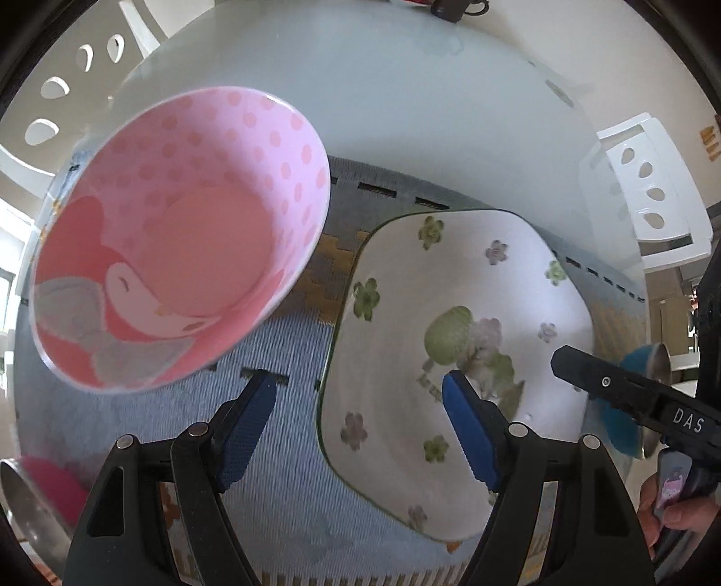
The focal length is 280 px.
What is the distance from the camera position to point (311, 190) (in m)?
0.099

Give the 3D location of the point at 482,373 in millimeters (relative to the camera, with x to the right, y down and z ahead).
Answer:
(76, 43, 152)

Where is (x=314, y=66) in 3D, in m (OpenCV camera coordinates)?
(-0.040, -0.226, 0.195)

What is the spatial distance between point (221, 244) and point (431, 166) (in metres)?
0.157

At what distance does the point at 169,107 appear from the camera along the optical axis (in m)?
0.098

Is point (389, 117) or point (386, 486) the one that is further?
point (389, 117)

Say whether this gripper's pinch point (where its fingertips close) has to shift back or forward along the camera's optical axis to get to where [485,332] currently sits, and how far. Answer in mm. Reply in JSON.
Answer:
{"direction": "forward", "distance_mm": 27}

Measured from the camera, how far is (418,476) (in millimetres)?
124

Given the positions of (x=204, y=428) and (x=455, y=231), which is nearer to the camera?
(x=204, y=428)

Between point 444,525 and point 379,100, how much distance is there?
30.6 cm

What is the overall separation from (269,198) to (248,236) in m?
0.023

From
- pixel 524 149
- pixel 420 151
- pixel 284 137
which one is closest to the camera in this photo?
pixel 284 137

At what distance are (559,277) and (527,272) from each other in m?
0.026

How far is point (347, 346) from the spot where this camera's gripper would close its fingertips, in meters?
0.016

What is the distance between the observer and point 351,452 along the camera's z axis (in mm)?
109

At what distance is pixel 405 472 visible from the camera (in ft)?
0.397

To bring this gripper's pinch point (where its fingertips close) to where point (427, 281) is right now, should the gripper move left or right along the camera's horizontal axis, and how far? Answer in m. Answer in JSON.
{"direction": "right", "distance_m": 0.040}

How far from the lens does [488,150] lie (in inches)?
8.17

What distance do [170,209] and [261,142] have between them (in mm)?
70

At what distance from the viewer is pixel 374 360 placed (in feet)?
0.450

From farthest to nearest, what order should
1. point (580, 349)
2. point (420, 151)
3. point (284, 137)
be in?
point (420, 151)
point (580, 349)
point (284, 137)

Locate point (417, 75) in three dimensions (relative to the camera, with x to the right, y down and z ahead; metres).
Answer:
(0.066, -0.241, 0.219)

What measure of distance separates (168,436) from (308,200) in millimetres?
145

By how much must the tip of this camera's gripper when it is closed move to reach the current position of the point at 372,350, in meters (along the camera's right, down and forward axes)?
(0.008, -0.010, 0.007)

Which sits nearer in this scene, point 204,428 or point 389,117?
point 204,428

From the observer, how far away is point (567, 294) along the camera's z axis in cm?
15.1

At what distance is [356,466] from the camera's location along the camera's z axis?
106 mm
